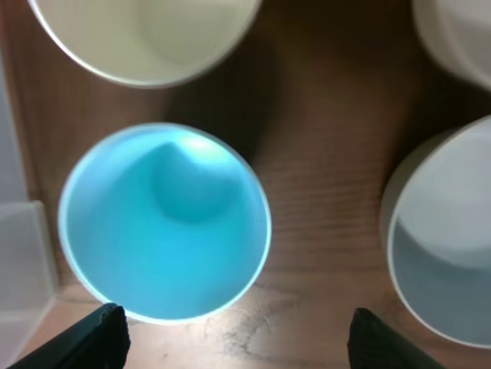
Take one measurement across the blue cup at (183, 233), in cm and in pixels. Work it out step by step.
True size ~ 7.5 cm
Edge pixels: (73, 171), (257, 275)
Apparent size = sqrt((257 - 73)**2 + (275 - 171)**2) = 211 px
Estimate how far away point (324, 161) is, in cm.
20.8
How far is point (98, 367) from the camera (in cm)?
7.3
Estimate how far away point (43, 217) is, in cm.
22.0
